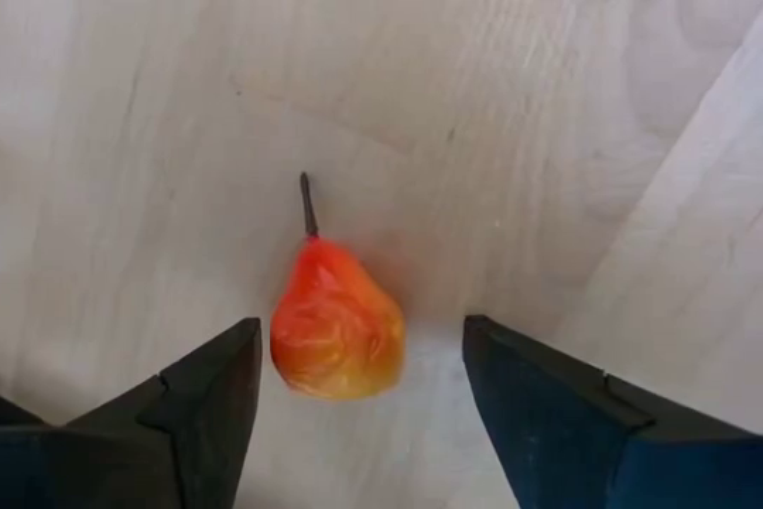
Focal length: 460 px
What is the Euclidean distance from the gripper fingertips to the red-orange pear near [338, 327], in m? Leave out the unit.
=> 0.018
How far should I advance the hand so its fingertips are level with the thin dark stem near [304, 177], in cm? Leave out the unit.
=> 0.9
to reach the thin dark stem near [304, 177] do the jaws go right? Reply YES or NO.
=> NO
